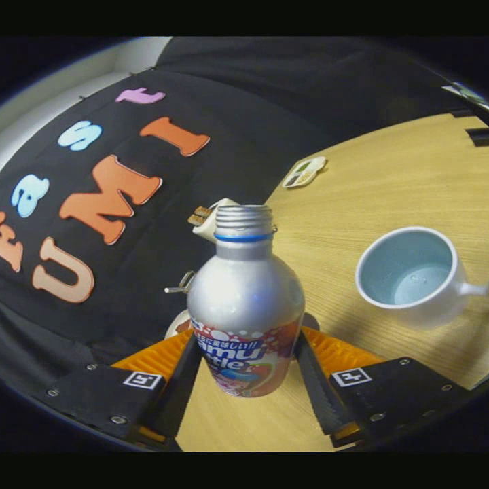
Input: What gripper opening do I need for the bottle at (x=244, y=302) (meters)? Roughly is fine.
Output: My estimate is 0.06 m.
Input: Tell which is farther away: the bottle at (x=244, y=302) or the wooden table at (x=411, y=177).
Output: The wooden table is farther.
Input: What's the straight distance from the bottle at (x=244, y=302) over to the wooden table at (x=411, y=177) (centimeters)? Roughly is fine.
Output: I'd say 28 cm.
